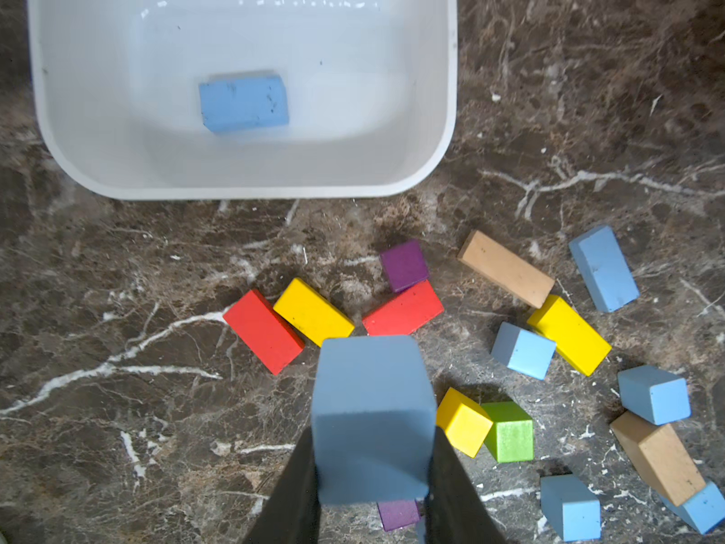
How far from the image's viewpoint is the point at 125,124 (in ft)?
0.766

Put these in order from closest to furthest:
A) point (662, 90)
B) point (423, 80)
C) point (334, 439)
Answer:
point (334, 439), point (423, 80), point (662, 90)

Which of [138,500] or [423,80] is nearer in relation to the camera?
[423,80]

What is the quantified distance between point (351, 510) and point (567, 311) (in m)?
0.238

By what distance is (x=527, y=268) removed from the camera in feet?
0.777

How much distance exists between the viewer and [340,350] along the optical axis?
93mm

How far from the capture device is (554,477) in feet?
0.839

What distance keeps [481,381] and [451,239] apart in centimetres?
11.7

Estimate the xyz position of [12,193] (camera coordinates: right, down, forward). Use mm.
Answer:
(-273, -57, 247)

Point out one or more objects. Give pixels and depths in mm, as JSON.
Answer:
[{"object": "white tub", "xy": [241, 191], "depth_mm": 182}, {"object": "brick", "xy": [603, 269], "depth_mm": 237}, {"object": "light blue block", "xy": [370, 400], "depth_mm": 74}]

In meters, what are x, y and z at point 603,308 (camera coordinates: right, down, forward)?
(0.200, 0.028, 0.245)

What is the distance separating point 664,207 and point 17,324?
1.770 ft

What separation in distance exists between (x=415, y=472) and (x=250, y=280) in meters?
0.207

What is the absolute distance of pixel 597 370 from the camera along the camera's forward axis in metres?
0.256

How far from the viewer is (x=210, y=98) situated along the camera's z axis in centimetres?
22.6

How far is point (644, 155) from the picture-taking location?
248 millimetres

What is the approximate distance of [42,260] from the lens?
249mm

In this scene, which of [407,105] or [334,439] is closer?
[334,439]
